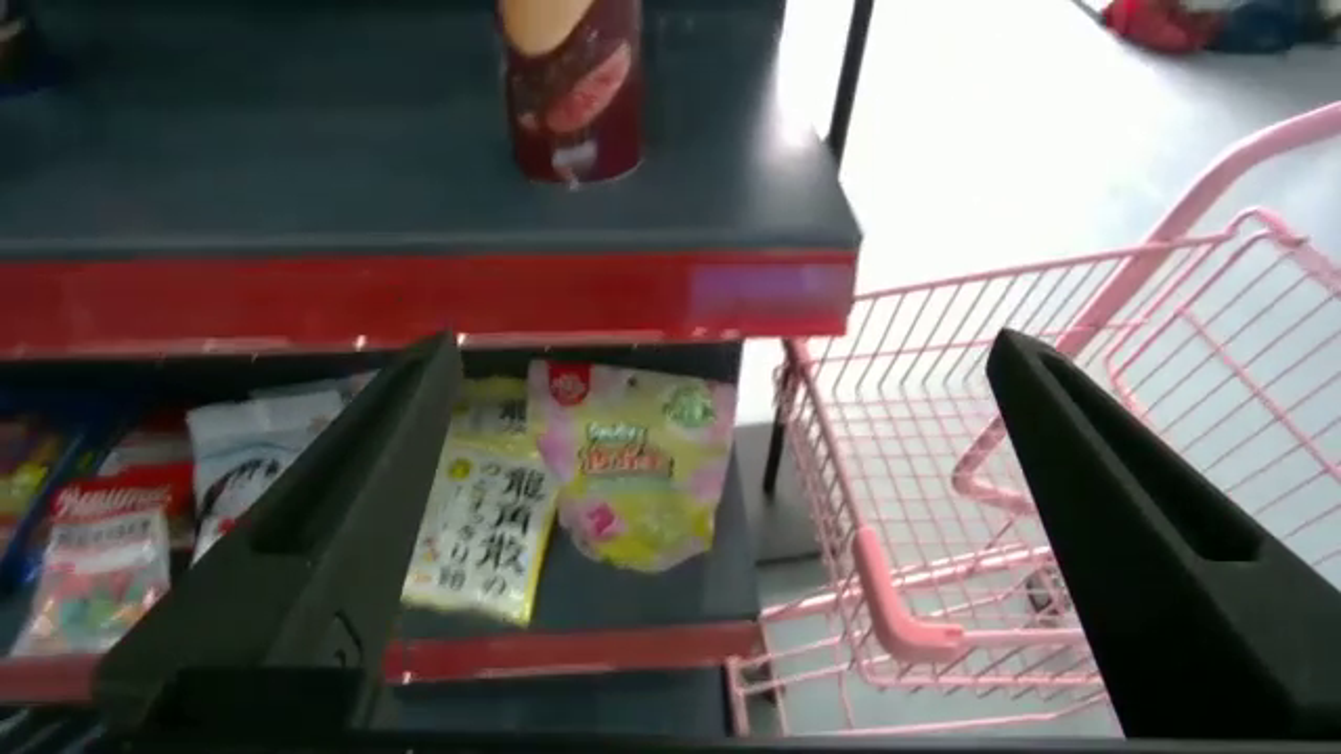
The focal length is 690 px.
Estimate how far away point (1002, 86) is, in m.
2.660
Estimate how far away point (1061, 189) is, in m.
2.226
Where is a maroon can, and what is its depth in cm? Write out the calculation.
Pixel: (570, 84)
Edge pixels: (506, 93), (642, 93)
Span in the image = 642 - 506 = 136 px
True span ≈ 5.9 cm
Distance from the camera = focal length · true span / span in the image = 690 · 5.9 / 136 = 29.9 cm
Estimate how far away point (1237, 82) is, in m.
2.765
